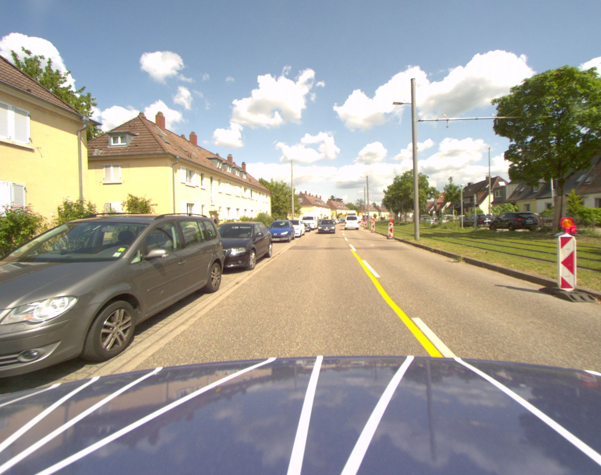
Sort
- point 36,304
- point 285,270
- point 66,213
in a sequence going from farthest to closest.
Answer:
point 66,213 → point 285,270 → point 36,304

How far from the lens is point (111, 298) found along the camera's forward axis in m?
3.21

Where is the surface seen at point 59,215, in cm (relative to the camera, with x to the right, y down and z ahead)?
(-1028, -98, 1232)

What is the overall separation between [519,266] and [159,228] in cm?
882

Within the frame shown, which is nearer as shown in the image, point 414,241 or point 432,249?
point 432,249

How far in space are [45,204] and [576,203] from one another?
40.1 m

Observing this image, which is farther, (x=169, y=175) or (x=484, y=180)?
(x=484, y=180)

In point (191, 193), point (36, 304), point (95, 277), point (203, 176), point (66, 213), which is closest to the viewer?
point (36, 304)

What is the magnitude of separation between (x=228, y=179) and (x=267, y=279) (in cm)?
2539

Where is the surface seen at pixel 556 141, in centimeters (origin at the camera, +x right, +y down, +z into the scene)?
(1869, -696, 1780)

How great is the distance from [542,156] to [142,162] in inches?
1100

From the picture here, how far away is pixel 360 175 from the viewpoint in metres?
44.0

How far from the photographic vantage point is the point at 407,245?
14580 millimetres

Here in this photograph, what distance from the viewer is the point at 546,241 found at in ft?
43.0

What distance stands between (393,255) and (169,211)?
1690cm

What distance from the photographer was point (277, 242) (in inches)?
668

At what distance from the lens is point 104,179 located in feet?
69.3

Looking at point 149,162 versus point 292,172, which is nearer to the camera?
point 149,162

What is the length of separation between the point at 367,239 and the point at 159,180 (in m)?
15.9

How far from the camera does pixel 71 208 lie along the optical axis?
1198 cm

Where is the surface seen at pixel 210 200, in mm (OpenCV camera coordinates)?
(-8659, -3674, 26654)

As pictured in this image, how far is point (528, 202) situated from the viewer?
37.4 meters

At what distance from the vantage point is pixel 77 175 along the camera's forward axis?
13.1 metres
